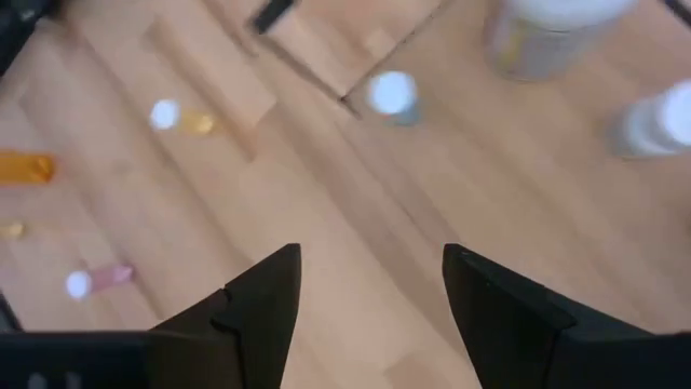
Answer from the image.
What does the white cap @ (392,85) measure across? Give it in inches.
approximately 1.1 inches
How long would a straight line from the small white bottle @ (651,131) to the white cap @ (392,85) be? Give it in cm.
approximately 14.4 centimetres
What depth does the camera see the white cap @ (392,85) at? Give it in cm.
approximately 21.7 centimetres
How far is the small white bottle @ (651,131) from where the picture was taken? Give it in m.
approximately 0.188 metres
